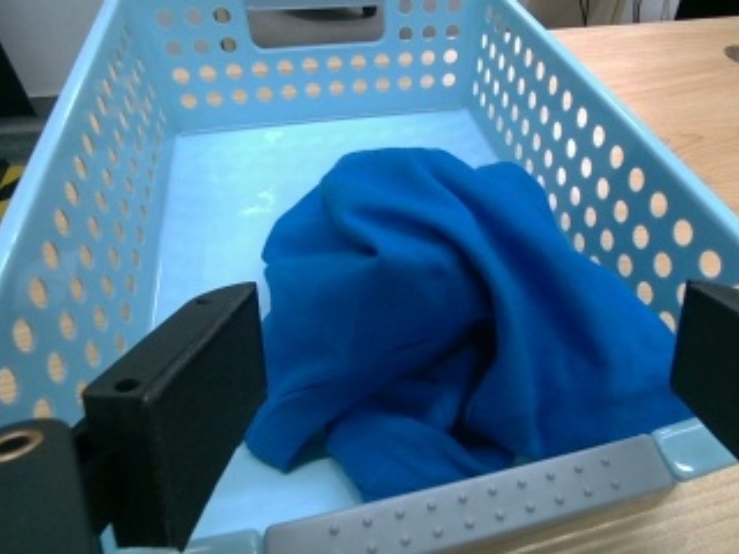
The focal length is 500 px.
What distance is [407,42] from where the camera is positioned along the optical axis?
0.993 feet

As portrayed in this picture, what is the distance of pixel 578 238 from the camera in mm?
222

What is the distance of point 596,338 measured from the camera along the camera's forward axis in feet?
0.469

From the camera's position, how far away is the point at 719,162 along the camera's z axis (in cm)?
30.1

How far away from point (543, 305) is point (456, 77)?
222 millimetres

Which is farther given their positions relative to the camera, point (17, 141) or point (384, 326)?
point (17, 141)

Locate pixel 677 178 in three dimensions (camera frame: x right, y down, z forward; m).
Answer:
(0.104, -0.033, 0.159)

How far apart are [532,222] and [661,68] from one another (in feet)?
1.123

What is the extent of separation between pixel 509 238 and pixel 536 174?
0.120 meters

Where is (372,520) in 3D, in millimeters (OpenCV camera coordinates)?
(1, 44, 90)

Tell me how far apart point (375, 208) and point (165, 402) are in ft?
0.290

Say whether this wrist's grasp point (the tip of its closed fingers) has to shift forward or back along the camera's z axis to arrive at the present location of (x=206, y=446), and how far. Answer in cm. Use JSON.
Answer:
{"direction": "back", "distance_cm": 3.8}

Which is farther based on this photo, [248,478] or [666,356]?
[248,478]

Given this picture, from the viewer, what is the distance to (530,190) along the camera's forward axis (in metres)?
0.171

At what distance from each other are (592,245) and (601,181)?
2.8 centimetres

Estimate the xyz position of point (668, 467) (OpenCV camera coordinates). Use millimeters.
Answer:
(60, 38, 95)

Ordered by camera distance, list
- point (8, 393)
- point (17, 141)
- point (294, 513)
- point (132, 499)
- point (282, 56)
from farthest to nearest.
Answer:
1. point (17, 141)
2. point (282, 56)
3. point (294, 513)
4. point (8, 393)
5. point (132, 499)

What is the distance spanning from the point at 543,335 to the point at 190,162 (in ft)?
0.762

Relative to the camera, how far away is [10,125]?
114.3 centimetres

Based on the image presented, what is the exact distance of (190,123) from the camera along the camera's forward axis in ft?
1.032

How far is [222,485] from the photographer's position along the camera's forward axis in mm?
178

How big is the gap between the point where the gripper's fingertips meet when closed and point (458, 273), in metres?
0.026

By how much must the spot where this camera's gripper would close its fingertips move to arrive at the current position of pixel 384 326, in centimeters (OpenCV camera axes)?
(-1.6, 0.6, 2.7)

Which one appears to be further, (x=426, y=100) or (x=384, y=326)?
(x=426, y=100)

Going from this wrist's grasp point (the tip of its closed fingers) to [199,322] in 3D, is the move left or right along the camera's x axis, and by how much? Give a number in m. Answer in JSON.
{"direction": "left", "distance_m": 0.046}

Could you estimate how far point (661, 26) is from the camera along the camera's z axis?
1.463 ft

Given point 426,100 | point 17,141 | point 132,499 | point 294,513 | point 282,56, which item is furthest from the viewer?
point 17,141
